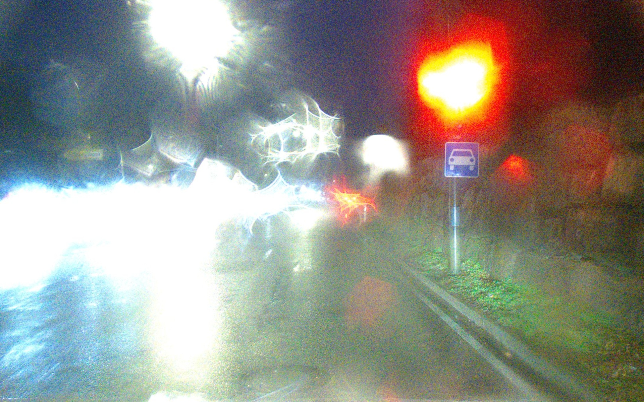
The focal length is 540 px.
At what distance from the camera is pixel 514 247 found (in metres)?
8.46

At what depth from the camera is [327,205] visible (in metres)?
70.6

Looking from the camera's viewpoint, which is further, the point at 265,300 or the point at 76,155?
the point at 76,155

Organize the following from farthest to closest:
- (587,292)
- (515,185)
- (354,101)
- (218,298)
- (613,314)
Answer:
(354,101) → (515,185) → (218,298) → (587,292) → (613,314)

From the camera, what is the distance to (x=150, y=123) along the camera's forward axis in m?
19.2

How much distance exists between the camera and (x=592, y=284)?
597 cm

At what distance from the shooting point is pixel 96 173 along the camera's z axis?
1876 cm

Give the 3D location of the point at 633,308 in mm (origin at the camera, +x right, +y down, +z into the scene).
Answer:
(2909, 1007, 5143)

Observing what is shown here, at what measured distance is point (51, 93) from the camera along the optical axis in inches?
712

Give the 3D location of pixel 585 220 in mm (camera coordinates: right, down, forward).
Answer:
(2962, 250, 6212)

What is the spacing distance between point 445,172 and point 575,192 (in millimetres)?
3345

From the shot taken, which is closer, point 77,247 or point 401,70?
point 401,70

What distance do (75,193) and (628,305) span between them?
17.7 m

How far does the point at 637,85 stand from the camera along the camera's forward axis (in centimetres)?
1305

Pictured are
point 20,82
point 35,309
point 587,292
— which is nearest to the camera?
point 587,292

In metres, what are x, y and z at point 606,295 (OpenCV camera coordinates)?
(2.91, 0.97, 5.66)

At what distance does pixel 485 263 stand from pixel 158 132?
44.6 ft

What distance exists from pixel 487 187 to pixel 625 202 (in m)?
4.12

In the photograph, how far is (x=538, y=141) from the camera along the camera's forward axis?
788 cm

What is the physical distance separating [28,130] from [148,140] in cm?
376

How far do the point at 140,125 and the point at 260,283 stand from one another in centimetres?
1162

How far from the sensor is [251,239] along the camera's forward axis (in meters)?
19.2

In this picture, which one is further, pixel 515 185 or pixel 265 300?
pixel 515 185
